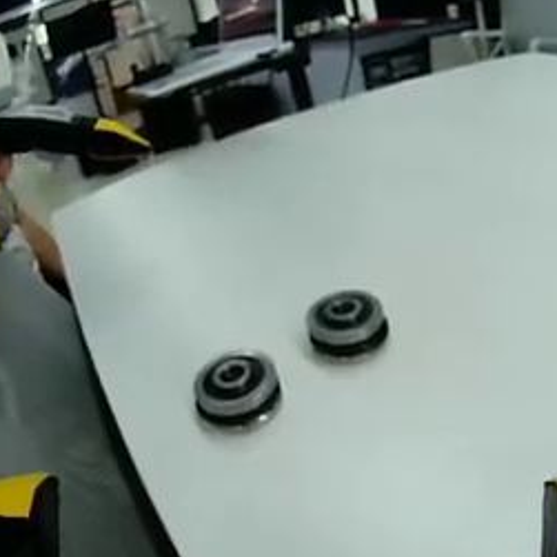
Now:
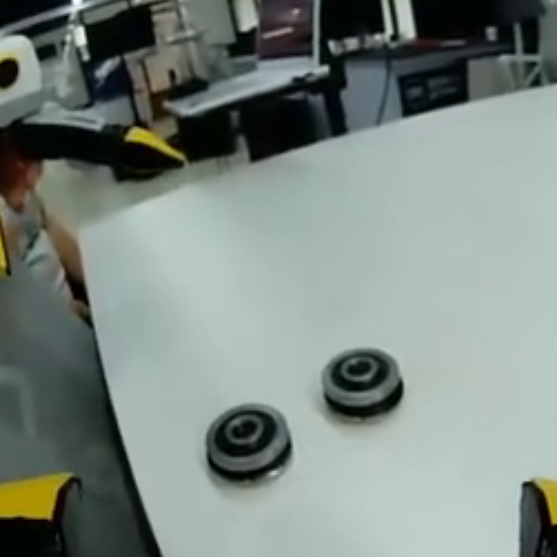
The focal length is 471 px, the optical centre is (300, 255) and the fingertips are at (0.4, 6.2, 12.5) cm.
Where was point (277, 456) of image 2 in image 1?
[266, 399]
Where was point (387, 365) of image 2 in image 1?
[370, 304]
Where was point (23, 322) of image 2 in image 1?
[10, 310]
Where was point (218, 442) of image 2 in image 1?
[206, 387]
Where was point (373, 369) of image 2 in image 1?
[357, 308]
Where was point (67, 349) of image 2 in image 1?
[50, 331]
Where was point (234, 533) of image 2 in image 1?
[226, 479]
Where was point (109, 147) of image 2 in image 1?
[79, 137]
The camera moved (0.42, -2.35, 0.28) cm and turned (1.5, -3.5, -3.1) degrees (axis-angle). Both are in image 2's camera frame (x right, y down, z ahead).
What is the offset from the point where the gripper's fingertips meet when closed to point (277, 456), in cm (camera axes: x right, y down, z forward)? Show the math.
Match in image 1: (266, 399)
Lens distortion: too large to triangulate
Depth ≈ 20.6 cm
Right of the camera ≈ -1.1 cm
Down from the camera ≈ 9.4 cm
From the fingertips = (right, down, depth) - fingertips = (-1.1, 9.4, 20.6) - (0.4, 6.2, 12.5) = (-1.5, 3.2, 8.1) cm
Between the fingers? no
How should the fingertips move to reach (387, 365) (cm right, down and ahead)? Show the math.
Match in image 1: (370, 304)
Lens distortion: too large to triangulate
Depth ≈ 24.3 cm
Right of the camera ≈ 4.6 cm
Down from the camera ≈ 5.9 cm
From the fingertips = (right, down, depth) - fingertips = (4.6, 5.9, 24.3) - (0.4, 6.2, 12.5) = (4.2, -0.3, 11.8) cm
Between the fingers? no
